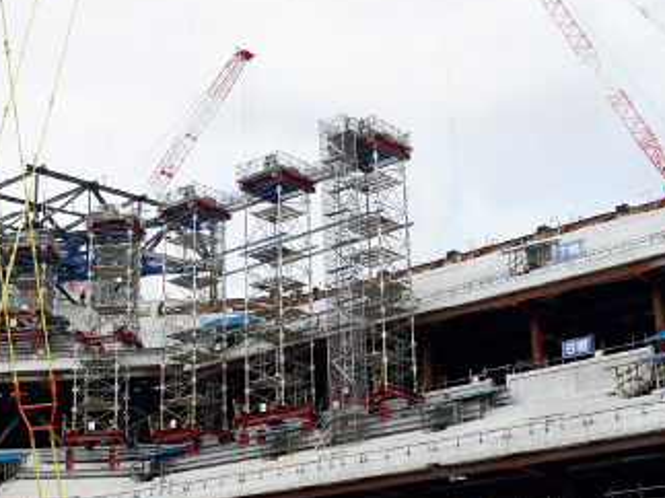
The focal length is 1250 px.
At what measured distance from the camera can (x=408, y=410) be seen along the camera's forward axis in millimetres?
68449

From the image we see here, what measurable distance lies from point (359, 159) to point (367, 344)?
11.4m

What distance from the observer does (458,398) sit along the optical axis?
2629 inches

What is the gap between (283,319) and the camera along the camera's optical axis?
77.8 metres

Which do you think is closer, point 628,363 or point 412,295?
point 628,363

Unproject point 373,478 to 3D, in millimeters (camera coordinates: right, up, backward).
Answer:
(1894, -10723, -58688)

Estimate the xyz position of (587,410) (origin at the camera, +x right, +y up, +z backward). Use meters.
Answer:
(11.13, -7.10, -55.90)

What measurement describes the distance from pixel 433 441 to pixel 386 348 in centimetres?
1422

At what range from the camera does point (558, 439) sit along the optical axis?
2100 inches

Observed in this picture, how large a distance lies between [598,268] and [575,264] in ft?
5.55

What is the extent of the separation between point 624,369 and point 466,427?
26.2 feet

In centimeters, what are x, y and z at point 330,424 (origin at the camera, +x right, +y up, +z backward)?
(-14, -995, -7085)

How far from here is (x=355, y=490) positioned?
6002 centimetres

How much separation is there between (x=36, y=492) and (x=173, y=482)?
12373 millimetres

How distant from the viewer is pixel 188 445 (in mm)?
77827

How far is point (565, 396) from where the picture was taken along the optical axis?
61.2 m

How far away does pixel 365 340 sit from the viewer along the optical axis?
240ft

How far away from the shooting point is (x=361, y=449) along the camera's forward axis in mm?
63266

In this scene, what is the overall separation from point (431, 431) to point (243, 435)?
50.9ft

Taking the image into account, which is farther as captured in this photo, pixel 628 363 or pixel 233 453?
pixel 233 453
